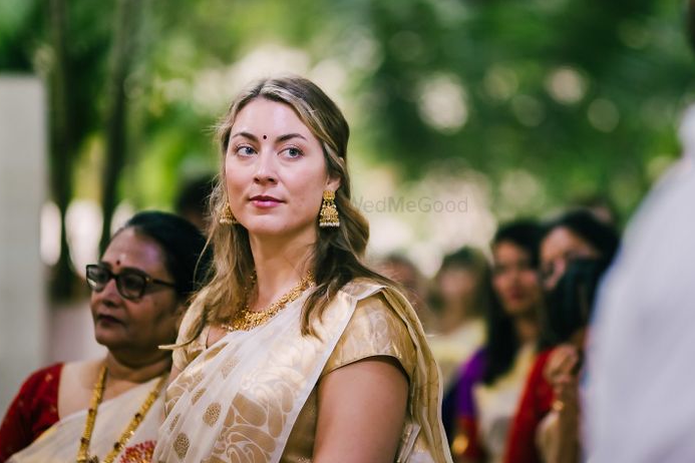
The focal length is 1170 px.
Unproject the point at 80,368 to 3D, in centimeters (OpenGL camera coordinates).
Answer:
(-76, -39, -340)

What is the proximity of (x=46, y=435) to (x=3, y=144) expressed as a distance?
9.82ft

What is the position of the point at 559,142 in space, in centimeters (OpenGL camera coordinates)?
(257, 108, -1414)

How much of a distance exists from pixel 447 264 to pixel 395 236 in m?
5.55

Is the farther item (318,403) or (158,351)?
(158,351)

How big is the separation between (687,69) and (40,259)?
9.09 metres

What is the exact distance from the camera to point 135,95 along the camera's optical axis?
10.3 metres

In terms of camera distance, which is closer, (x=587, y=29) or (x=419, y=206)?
(x=419, y=206)

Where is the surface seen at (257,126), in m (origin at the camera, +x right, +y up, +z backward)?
(-0.22, 0.26, -2.89)

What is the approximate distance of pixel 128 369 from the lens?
3.32m

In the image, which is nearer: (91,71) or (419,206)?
(419,206)

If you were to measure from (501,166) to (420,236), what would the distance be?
1588mm

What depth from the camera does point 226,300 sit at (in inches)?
118

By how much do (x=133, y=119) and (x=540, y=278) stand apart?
681 centimetres

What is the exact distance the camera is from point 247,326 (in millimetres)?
2903

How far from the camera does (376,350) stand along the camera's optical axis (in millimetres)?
2673

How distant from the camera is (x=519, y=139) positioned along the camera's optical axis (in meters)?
14.3

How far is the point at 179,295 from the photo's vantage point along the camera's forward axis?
3.33 meters

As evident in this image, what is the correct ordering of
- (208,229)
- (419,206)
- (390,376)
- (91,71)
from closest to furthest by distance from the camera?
(390,376) < (208,229) < (419,206) < (91,71)

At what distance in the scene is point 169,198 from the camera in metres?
12.2

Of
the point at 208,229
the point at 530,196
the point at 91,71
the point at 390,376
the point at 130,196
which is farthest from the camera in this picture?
the point at 530,196

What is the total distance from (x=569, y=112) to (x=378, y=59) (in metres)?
2.44

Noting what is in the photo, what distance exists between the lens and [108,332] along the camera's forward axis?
3235 millimetres
